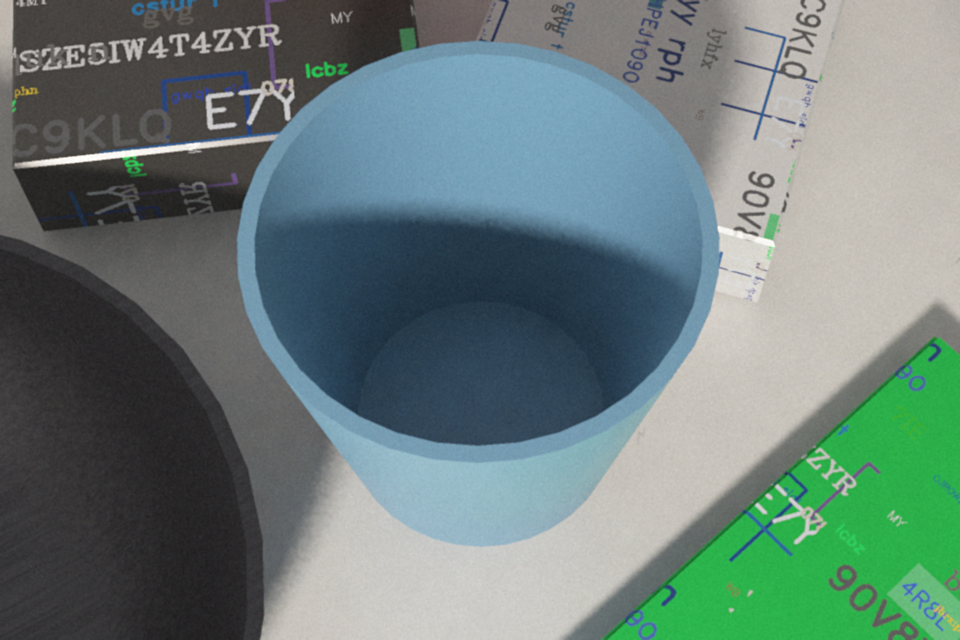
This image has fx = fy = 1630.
the cup seen at column 478, row 278 z distance from camera (millimeters): 356
the spot at pixel column 676, row 119 distance to camera (millimeters): 357
direct distance the spot at pixel column 872, row 506–the cup seen at column 478, row 278 (millimeters): 96
the spot at pixel column 552, row 457 camera distance (millimeters): 270
the spot at pixel column 245, row 583 observed depth (millimeters): 292
depth at the spot at pixel column 872, row 506 (millimeters): 335
